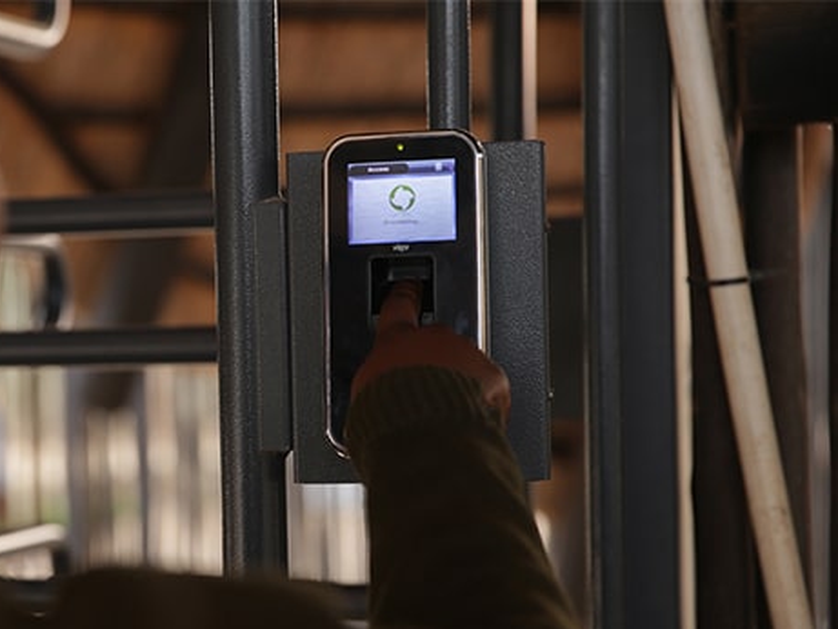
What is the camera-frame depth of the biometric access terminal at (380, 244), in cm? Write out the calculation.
Opposite edges: (342, 136), (346, 454)
Real size across the line of sight ≈ 19.8 cm
Size in the image = sqrt((346 - 342)^2 + (454 - 136)^2) = 318 px
Focal length ≈ 1680 px
Depth = focal length * real size / size in the image = 1680 * 19.8 / 318 = 104.6 cm
